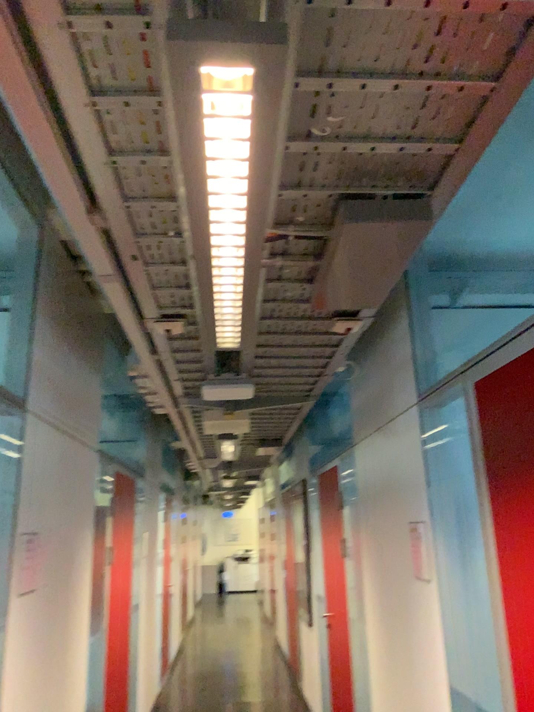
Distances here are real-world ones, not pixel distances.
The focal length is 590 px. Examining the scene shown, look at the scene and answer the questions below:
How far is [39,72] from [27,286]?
7.28 ft

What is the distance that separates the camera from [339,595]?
4.23 meters

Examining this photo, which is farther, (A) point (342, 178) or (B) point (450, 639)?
(B) point (450, 639)

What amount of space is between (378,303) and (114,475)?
265 cm

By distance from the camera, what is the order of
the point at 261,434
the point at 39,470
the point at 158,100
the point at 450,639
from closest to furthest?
1. the point at 158,100
2. the point at 450,639
3. the point at 39,470
4. the point at 261,434

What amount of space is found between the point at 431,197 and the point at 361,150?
202 mm

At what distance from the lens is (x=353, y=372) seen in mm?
3396

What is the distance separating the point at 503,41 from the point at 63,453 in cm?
232

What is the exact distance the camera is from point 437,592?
7.05 feet

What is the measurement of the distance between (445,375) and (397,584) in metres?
1.09

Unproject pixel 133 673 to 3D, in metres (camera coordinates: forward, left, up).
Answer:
(4.20, 0.94, -2.30)

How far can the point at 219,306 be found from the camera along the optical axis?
63.1 inches

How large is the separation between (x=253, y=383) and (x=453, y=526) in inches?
40.0

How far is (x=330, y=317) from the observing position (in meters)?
1.92

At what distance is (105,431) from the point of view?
11.2 ft

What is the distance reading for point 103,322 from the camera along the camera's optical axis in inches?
133

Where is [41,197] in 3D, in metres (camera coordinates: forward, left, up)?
(2.23, 0.84, 0.57)

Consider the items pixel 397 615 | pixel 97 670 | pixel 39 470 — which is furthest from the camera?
pixel 97 670

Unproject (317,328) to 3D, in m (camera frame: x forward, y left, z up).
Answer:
(2.04, -0.18, 0.07)

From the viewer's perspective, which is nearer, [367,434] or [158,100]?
[158,100]

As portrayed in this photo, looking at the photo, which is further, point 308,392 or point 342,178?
point 308,392

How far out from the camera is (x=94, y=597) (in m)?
3.19

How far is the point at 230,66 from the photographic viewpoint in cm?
76
